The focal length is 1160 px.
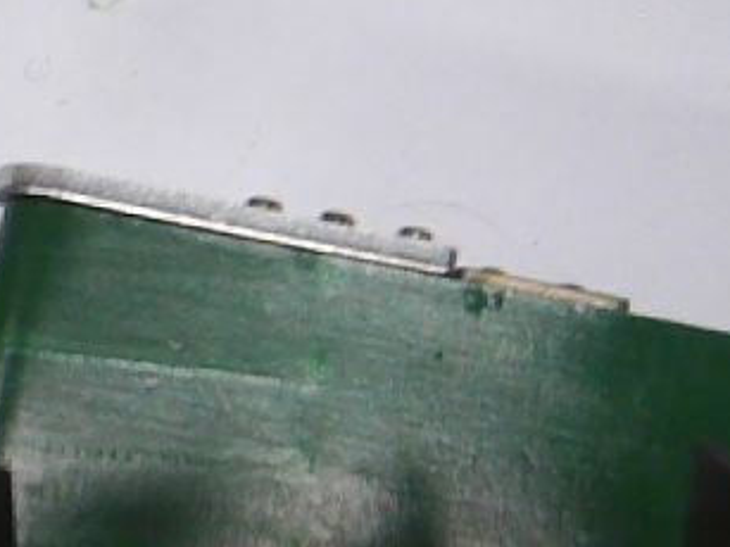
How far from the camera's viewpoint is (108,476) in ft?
0.629

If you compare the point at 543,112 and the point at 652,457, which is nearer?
the point at 652,457

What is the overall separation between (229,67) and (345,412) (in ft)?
0.375

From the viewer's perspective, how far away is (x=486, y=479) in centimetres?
20.1

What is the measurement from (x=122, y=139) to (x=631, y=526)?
14.6 cm

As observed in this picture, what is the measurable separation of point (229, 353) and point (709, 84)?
16.4cm

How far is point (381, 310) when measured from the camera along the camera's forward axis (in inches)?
8.03

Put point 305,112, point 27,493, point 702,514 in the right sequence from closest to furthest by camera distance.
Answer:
1. point 702,514
2. point 27,493
3. point 305,112

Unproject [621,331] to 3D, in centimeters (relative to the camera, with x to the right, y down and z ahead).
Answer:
(4.6, 1.0, 20.9)

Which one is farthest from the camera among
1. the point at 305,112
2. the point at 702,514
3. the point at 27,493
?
the point at 305,112

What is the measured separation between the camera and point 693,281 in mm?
288

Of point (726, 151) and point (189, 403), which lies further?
point (726, 151)

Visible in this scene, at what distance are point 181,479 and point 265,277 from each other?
0.037 m

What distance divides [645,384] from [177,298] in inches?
3.31

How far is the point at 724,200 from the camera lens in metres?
0.294

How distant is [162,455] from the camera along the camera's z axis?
0.635 ft

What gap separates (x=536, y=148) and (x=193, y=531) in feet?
0.463

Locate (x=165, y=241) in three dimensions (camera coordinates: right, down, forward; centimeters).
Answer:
(-3.4, -0.6, 20.0)

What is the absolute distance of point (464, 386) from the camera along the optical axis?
20.4cm

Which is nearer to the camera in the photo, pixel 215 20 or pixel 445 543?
pixel 445 543

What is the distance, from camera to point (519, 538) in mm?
200

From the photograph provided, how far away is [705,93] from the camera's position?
300mm

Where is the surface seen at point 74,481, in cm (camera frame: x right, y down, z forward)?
(-4.7, 3.4, 19.1)
